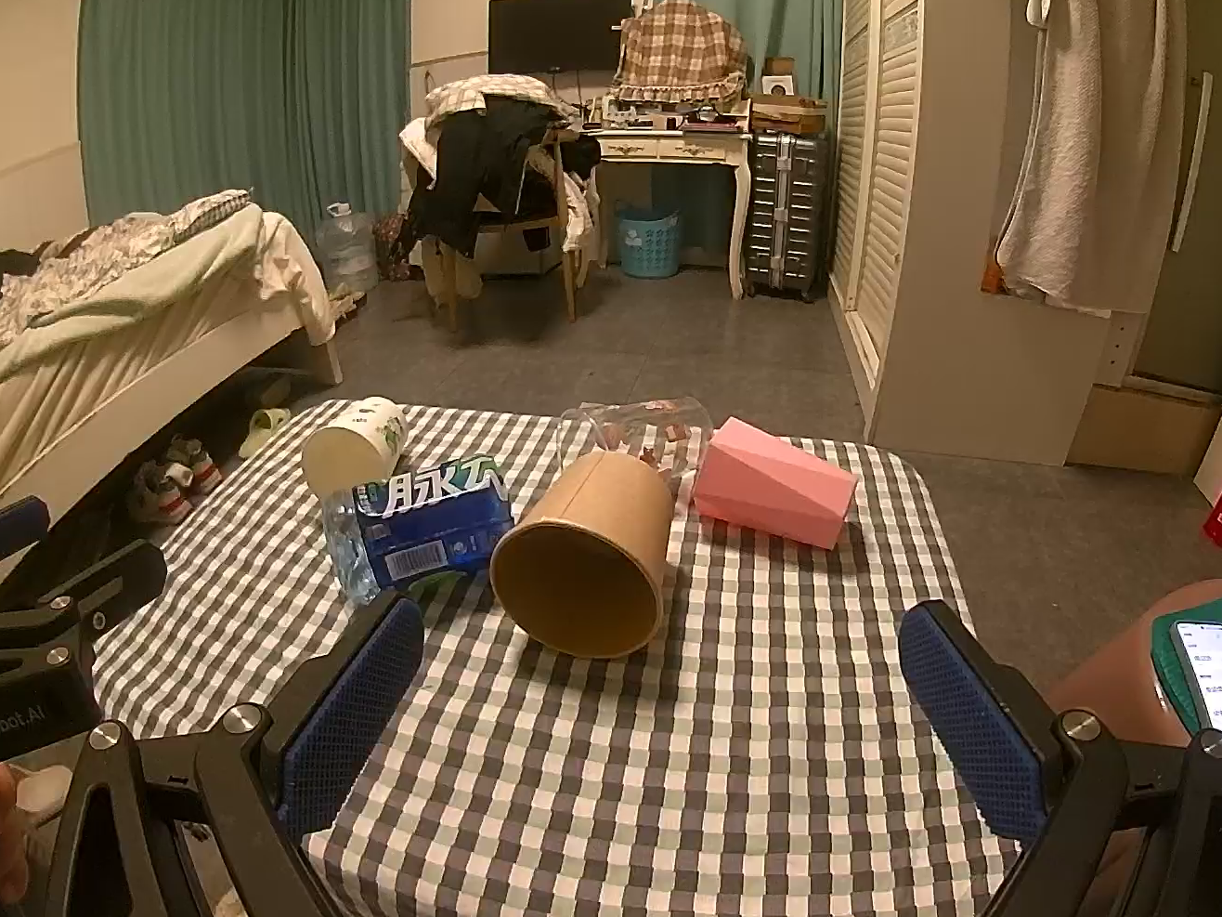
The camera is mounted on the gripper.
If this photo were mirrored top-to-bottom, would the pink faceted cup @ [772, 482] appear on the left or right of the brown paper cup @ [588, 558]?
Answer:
right
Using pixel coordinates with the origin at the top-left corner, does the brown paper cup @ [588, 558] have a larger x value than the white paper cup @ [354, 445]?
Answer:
yes
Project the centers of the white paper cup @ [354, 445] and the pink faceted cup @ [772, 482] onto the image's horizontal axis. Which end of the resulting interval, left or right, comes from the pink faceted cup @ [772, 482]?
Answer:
right
